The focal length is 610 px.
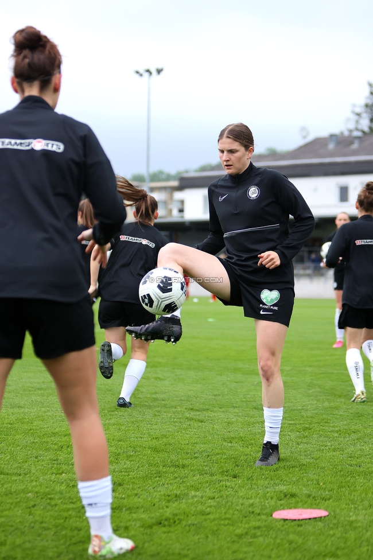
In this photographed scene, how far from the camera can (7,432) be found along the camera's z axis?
4.97 metres

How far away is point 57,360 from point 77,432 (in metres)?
0.34

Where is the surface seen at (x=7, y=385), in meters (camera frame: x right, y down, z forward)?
(-2.14, 1.27, 7.25)

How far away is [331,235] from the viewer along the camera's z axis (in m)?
11.9

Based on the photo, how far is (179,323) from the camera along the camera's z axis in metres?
4.26

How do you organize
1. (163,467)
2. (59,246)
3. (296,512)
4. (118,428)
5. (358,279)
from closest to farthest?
1. (59,246)
2. (296,512)
3. (163,467)
4. (118,428)
5. (358,279)

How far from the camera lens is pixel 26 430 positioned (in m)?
5.07

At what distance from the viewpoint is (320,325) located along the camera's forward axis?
55.6 feet

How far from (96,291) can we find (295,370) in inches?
136

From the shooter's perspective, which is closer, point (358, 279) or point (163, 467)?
point (163, 467)

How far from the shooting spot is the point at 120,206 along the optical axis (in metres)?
2.62

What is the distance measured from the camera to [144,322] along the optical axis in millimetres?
6285

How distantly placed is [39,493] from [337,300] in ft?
30.0

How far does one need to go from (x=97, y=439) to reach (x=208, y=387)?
4.99 meters

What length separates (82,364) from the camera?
8.29 ft

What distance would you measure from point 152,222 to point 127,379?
5.42ft

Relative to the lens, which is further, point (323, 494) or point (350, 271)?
point (350, 271)

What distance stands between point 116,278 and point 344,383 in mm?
3496

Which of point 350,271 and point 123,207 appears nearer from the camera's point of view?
point 123,207

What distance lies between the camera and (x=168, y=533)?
116 inches

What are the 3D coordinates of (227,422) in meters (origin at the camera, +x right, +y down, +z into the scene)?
(0.38, 1.31, 5.57)

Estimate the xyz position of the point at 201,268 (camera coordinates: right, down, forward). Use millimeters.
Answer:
(100, -76, 4133)

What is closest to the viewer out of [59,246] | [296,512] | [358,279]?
[59,246]
